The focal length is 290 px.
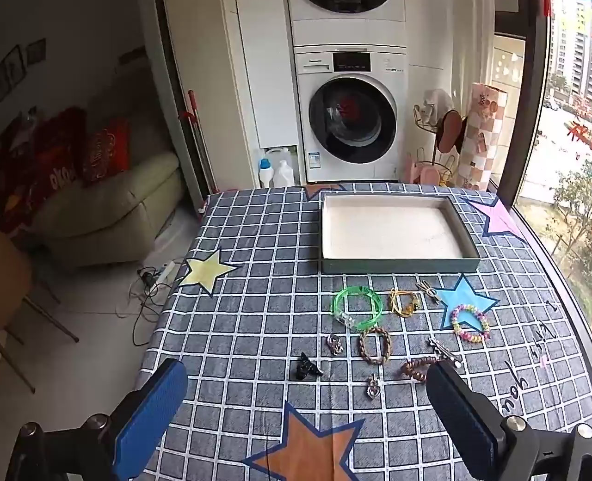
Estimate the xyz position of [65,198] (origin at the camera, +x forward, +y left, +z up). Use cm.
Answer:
(125.9, 133.9, 30.3)

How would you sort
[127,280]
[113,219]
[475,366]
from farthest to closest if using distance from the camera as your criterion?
[127,280], [113,219], [475,366]

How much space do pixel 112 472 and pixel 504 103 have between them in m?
1.42

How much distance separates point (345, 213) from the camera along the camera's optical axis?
0.62m

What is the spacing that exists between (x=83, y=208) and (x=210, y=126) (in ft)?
2.43

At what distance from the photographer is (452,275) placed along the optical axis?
0.46 meters

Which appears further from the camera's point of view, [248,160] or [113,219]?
[248,160]

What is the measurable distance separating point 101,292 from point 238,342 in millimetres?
1349

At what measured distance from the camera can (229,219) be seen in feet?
2.14

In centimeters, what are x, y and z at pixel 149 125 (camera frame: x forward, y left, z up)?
(139.2, 83.5, 68.7)

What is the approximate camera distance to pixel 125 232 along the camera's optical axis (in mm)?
1162

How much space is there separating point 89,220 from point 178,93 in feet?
2.39

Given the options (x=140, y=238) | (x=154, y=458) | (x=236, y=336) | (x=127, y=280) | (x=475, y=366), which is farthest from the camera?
(x=127, y=280)

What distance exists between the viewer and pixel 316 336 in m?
0.40

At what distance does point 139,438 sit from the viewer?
0.06 meters

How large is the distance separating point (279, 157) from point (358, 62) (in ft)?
2.42

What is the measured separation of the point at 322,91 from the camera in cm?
136.4

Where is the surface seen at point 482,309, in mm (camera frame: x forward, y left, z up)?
(393, -311, -105)

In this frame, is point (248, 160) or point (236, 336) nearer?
point (236, 336)

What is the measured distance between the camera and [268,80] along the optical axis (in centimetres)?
139.9

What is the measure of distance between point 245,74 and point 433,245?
1.34 meters

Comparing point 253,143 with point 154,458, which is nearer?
point 154,458

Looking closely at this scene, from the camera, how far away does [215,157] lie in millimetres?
1341
